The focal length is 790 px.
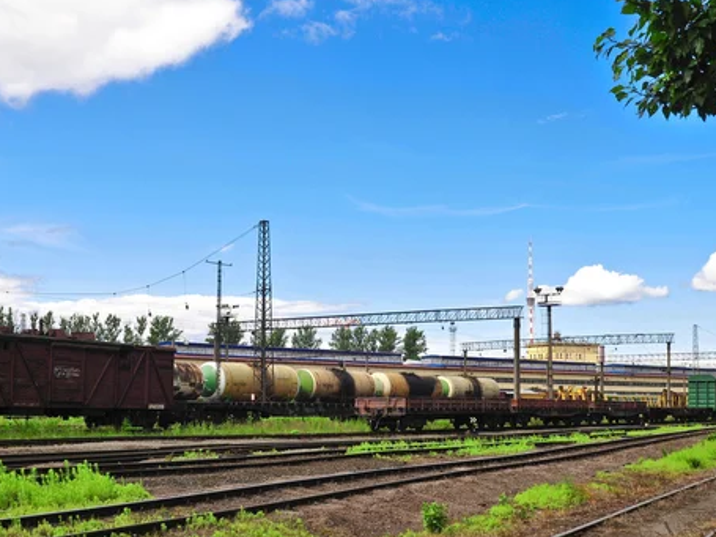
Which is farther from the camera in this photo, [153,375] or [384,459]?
[153,375]

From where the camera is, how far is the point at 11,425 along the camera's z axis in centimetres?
2901

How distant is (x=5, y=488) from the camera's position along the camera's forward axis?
11781 millimetres

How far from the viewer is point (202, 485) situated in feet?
46.7

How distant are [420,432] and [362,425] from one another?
195 inches

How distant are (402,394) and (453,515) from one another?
116 feet

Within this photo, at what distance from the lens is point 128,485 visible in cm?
1293

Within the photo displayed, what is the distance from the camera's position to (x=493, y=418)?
38.4 metres

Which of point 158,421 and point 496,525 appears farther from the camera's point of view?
point 158,421

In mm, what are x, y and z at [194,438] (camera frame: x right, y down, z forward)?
(-5465, 5676, 26146)

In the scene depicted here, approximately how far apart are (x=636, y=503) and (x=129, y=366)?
2070 centimetres

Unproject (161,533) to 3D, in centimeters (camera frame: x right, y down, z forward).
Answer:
(-255, 343, 1013)

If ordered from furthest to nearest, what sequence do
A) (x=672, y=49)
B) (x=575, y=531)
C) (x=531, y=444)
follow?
1. (x=531, y=444)
2. (x=575, y=531)
3. (x=672, y=49)

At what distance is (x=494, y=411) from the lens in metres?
37.8

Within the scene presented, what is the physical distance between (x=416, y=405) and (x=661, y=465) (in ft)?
42.0

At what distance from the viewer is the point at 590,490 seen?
53.5 ft

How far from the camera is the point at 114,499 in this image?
12.1 metres

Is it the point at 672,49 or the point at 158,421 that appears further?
the point at 158,421

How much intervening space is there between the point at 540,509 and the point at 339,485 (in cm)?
378

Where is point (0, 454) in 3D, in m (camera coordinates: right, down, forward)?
(-8.28, 4.30, 18.12)

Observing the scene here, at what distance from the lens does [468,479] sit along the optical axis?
16963 millimetres

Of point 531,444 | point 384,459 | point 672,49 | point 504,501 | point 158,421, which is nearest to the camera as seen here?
point 672,49

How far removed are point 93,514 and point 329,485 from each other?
5.39 meters
